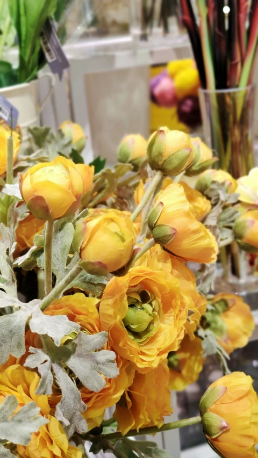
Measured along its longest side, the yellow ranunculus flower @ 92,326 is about 93 mm.
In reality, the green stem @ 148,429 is 6 mm wide.
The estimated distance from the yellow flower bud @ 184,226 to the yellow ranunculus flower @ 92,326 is 95 mm.
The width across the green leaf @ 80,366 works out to 60 mm.
